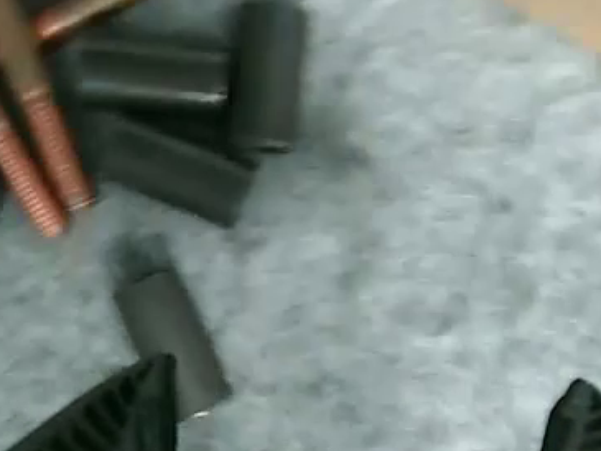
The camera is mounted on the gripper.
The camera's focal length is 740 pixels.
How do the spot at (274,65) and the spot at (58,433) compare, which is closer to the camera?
the spot at (58,433)
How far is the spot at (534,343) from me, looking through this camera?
18.4 cm
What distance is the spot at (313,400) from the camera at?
17.8 cm
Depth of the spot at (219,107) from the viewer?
17.0 cm
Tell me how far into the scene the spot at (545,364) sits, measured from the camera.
18.4 cm
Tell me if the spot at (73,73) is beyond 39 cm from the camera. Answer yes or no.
no
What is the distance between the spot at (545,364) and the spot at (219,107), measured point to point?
9.9 cm
